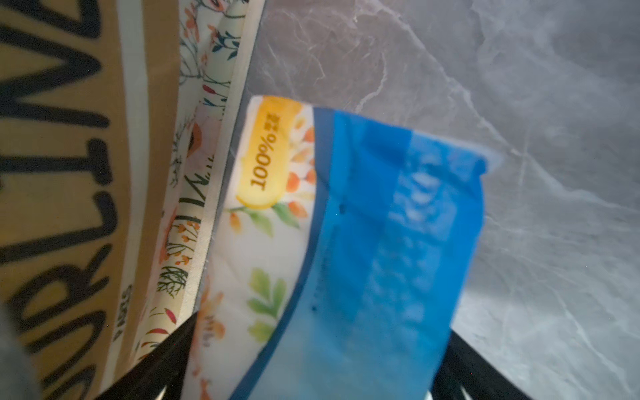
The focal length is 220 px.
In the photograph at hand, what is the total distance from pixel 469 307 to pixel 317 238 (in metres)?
0.120

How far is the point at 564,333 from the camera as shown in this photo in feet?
0.370

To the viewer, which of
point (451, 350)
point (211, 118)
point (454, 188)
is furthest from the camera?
point (211, 118)

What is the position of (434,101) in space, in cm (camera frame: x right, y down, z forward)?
(7.0, -5.1, 13.0)

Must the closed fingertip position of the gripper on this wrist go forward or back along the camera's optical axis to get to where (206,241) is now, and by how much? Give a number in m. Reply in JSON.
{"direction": "forward", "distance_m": 0.077}

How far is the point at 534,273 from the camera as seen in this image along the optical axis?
0.381ft

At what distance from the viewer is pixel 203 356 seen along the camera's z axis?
0.199 feet

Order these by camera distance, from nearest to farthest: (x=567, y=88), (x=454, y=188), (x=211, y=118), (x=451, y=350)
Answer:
(x=454, y=188)
(x=451, y=350)
(x=567, y=88)
(x=211, y=118)

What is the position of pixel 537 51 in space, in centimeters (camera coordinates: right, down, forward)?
(11.6, -7.0, 11.6)

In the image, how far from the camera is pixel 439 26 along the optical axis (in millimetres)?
129

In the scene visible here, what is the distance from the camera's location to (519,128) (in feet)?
0.388

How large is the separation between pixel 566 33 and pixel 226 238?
182mm

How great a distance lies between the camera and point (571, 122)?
0.369 feet

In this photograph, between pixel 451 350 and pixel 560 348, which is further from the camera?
pixel 560 348

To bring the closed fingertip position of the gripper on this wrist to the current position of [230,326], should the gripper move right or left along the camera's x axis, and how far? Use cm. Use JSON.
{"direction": "left", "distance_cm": 2.3}

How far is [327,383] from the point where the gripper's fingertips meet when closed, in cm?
4.1

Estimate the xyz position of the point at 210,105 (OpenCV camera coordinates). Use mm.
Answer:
(-78, -64, 169)

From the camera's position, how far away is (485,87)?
4.83 inches

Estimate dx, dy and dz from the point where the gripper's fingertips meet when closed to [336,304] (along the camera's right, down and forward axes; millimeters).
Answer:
(5, -27, -42)

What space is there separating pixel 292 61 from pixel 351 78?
0.044 metres

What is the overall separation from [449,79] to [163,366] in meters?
0.176

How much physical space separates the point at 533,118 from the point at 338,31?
120 millimetres

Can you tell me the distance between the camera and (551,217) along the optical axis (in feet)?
0.375

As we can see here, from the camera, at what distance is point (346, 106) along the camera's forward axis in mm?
144

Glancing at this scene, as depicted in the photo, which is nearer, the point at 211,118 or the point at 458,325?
the point at 458,325

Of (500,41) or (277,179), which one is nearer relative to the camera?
(277,179)
